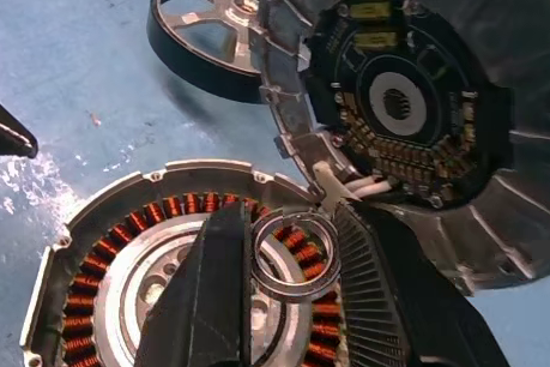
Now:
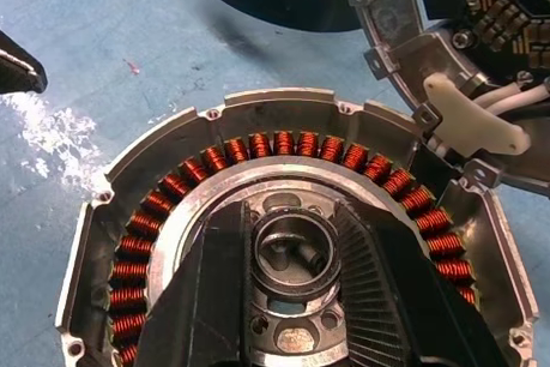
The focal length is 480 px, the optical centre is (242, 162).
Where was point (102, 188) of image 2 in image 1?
[62, 233]
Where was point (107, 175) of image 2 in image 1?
[67, 225]
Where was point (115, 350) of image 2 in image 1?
[65, 364]
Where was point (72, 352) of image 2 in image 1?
[32, 365]
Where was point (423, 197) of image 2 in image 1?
[312, 251]
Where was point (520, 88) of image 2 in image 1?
[374, 180]
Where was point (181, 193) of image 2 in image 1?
[126, 240]
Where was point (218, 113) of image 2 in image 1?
[160, 176]
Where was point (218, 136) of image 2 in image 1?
[159, 193]
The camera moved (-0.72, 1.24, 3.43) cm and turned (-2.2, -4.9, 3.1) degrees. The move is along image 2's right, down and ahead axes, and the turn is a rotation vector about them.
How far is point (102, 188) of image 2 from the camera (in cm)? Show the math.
Match in image 1: (62, 233)
Lens distortion: small
Corrected for the turn = (62, 233) rotated by (2.2, 4.9, -3.1) degrees = (112, 221)
Shift in y = 221 − 188 = 33 px
Pixels from centre = 221 − 162 = 59 px
Depth = (focal length × move down − pixels from centre × move ahead) / shift = (480 × 1.24 − 59 × 3.43) / 33 = (595.2 − 202.37) / 33 = 392.83 / 33 = 11.9 cm
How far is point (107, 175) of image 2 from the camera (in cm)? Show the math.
Match in image 1: (67, 225)
Lens distortion: small
Corrected for the turn = (67, 225) rotated by (2.2, 4.9, -3.1) degrees = (116, 213)
Shift in y = 213 − 175 = 38 px
Pixels from centre = 213 − 162 = 51 px
Depth = (focal length × move down − pixels from centre × move ahead) / shift = (480 × 1.24 − 51 × 3.43) / 38 = (595.2 − 174.93) / 38 = 420.27 / 38 = 11.1 cm
